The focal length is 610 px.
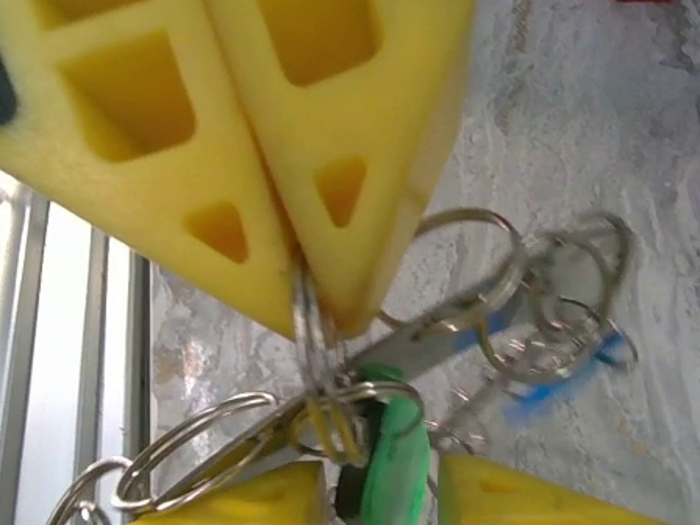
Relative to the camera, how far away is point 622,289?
23.4 cm

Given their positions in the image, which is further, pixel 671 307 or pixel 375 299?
pixel 671 307

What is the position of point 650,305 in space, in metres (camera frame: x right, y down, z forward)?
(0.116, 0.017, 0.230)

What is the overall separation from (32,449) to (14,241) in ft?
0.32

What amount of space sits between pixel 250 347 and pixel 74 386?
71 millimetres

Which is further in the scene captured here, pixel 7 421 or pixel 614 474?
pixel 7 421

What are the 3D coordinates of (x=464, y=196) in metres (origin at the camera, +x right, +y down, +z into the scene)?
(0.050, -0.029, 0.264)

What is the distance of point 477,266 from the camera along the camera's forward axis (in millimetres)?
247

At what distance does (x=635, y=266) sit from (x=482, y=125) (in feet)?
0.31

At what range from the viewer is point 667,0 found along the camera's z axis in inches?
12.06

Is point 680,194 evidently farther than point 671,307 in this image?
Yes

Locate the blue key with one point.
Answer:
(550, 385)

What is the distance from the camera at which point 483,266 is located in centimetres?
24.7

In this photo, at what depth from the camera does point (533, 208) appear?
25.7 centimetres

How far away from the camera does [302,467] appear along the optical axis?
8.7 cm

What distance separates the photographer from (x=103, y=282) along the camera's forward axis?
265 millimetres

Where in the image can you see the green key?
(391, 467)

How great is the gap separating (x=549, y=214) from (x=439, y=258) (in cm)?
5.1

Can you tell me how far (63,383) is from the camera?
244 mm
